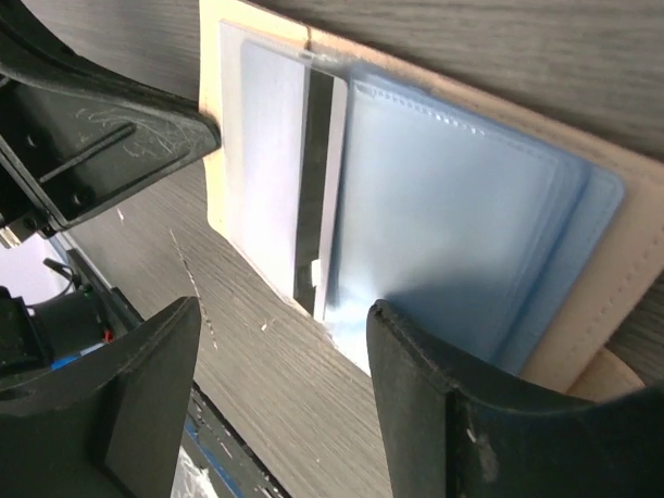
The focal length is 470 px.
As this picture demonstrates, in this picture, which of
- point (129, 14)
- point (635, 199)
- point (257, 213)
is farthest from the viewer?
point (129, 14)

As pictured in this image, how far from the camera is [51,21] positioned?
0.330 m

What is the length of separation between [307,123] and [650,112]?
0.089 metres

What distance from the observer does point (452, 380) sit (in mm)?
84

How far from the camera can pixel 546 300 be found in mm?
109

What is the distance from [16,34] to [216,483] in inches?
13.36

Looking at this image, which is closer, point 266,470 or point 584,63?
point 584,63

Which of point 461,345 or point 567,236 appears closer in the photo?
point 567,236

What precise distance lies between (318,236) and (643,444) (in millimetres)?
126

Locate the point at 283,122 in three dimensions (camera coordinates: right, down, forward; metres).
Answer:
(-0.017, -0.042, 0.157)

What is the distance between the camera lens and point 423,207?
0.413 ft

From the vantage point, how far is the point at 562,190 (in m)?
0.099

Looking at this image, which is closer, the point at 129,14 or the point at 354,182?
the point at 354,182

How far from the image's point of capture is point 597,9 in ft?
0.289

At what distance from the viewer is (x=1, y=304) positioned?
0.404m

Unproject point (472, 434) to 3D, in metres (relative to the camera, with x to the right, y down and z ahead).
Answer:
(0.020, 0.026, 0.067)

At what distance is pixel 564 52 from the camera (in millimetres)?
94

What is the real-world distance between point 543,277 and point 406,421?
44mm

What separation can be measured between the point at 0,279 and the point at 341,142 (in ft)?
2.189

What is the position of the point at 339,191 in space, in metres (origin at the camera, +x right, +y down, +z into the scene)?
(0.002, -0.018, 0.148)

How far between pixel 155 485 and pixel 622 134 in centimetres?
11.8

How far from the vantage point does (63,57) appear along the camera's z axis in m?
0.186

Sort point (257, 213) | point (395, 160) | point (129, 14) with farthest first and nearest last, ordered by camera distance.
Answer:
point (129, 14) > point (257, 213) > point (395, 160)
